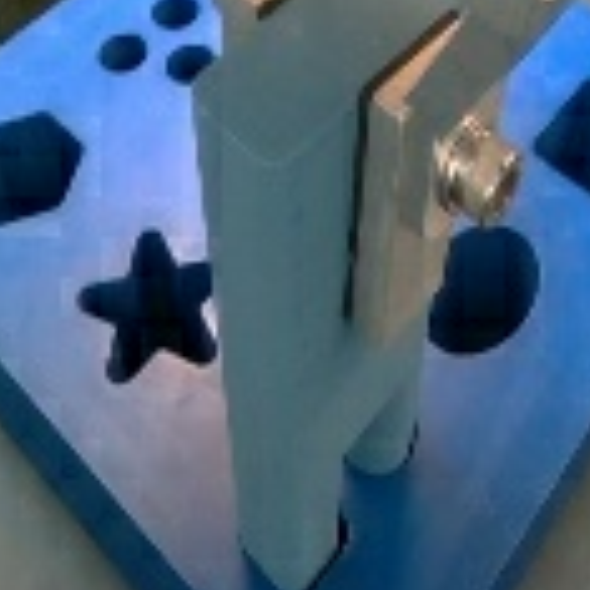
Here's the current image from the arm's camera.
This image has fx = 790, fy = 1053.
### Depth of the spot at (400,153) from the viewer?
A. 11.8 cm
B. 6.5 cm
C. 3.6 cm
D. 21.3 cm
A

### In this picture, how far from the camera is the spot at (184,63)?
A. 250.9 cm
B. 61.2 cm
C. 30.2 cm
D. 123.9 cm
C

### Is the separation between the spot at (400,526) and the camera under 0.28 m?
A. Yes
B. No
A

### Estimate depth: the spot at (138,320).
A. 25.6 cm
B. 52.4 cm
A

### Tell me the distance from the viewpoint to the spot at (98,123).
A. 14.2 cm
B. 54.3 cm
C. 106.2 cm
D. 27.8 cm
D

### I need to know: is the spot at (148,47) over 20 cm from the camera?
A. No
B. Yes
B

